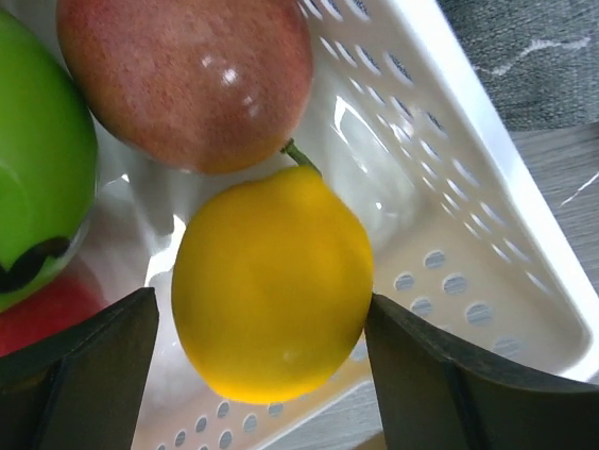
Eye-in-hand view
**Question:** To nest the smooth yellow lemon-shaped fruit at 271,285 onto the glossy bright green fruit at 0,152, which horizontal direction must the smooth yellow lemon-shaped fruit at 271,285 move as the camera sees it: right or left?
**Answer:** left

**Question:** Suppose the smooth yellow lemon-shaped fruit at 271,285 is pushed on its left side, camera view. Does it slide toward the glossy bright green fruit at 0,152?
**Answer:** no

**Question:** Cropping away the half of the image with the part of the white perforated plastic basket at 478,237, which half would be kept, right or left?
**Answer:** left

